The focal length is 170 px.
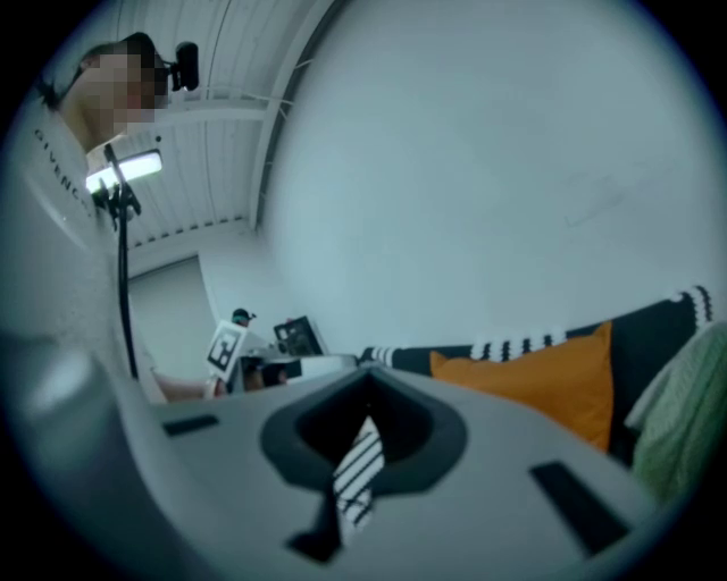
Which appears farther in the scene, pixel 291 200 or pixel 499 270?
pixel 291 200

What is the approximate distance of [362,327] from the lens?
1079mm

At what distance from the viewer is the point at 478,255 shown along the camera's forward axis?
486mm

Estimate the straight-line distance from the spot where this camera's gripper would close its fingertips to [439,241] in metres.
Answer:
0.569

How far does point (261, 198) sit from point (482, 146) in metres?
2.508

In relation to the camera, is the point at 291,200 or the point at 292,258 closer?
the point at 291,200

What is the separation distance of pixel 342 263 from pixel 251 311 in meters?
1.854

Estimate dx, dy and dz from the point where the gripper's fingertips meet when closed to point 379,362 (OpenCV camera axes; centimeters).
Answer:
(5.7, 37.4, 77.5)

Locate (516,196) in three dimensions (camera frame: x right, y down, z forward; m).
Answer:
(0.399, -0.240, 0.355)

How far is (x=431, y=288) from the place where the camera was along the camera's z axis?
0.650 metres

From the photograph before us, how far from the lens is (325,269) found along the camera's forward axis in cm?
122.2

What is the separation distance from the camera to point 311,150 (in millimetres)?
955

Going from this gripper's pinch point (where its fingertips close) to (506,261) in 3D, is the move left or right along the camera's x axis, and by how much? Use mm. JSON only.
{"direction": "right", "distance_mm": 406}

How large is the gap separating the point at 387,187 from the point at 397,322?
2.065ft

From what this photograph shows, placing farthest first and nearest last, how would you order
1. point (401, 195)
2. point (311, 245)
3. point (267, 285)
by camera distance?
point (267, 285) > point (311, 245) > point (401, 195)

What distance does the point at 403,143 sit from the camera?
541 mm

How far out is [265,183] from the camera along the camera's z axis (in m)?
1.724

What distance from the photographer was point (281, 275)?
2.126 m

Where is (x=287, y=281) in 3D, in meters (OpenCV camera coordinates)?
(-1.016, -0.026, 1.981)

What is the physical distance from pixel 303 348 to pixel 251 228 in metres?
2.050

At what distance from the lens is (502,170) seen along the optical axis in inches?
14.01

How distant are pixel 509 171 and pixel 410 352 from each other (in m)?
0.774

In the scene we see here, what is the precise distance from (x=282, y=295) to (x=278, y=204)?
133.1 centimetres

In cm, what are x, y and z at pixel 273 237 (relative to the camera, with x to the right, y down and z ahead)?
(-125.4, -59.7, 199.0)

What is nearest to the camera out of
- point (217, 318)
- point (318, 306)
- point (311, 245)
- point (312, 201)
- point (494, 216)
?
point (494, 216)

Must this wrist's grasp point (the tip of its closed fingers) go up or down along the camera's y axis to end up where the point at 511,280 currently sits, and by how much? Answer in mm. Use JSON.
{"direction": "up", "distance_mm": 63}

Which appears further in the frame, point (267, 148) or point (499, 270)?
point (267, 148)
